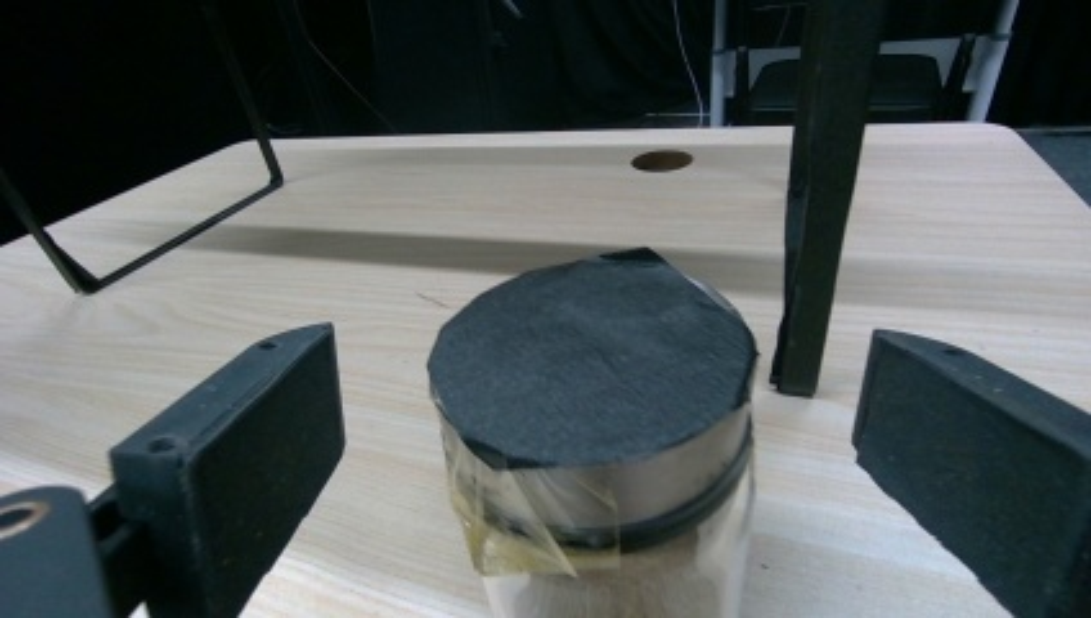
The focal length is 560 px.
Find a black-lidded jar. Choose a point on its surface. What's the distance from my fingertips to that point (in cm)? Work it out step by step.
Where the fingertips would meet: pixel (588, 340), depth ≈ 11.2 cm
Black-lidded jar: pixel (593, 361), depth ≈ 9.0 cm
Forward = object depth − fingertip depth = 9.0 − 11.2 = -2.2 cm
Right of the fingertips ≈ -0.1 cm
Down from the fingertips ≈ 0.2 cm
Straight-line distance = √(forward² + right² + down²) = √((-2.2)² + (-0.1)² + 0.2²) = 2.2 cm
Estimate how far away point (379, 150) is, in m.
0.586
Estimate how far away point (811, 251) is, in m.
0.181
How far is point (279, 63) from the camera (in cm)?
156.8
